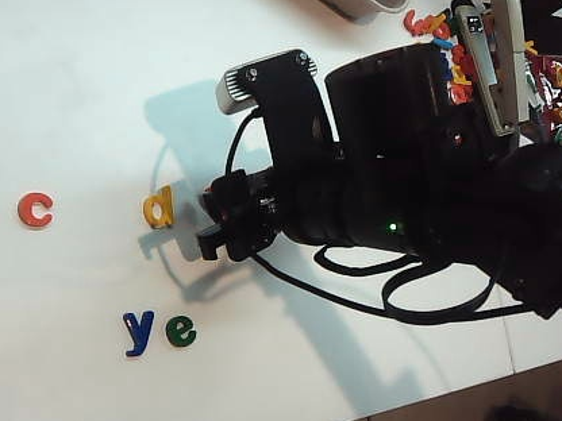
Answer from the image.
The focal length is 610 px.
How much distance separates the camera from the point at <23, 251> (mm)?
Around 411 millimetres.
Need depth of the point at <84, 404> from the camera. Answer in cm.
Roughly 41.3 centimetres from the viewpoint.
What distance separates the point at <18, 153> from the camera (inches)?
The camera is 16.7 inches from the point at <18, 153>.
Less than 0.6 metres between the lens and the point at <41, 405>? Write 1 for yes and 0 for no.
1
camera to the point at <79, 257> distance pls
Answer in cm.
It's about 43.2 centimetres away.
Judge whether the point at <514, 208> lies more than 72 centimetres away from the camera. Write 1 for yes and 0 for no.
0
